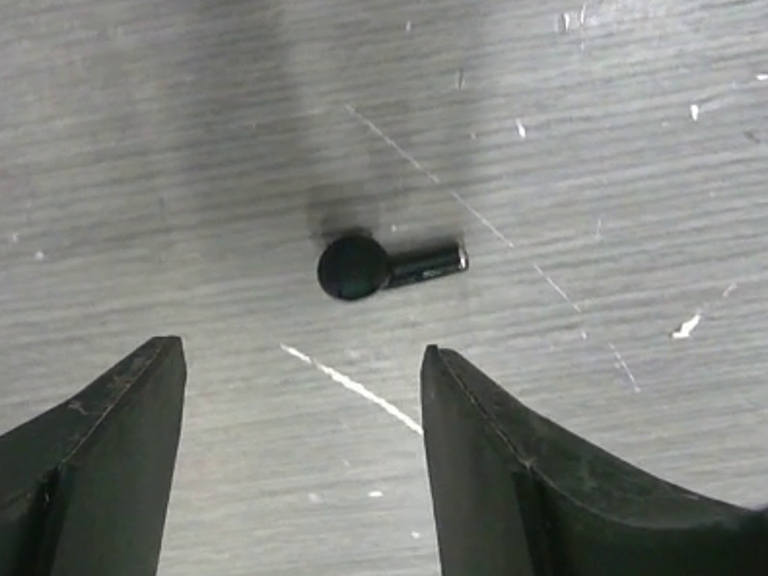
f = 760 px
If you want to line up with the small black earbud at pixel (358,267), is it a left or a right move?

Right.

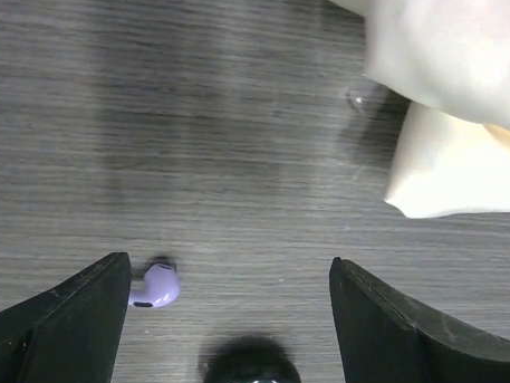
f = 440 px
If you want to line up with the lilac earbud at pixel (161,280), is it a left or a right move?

Left.

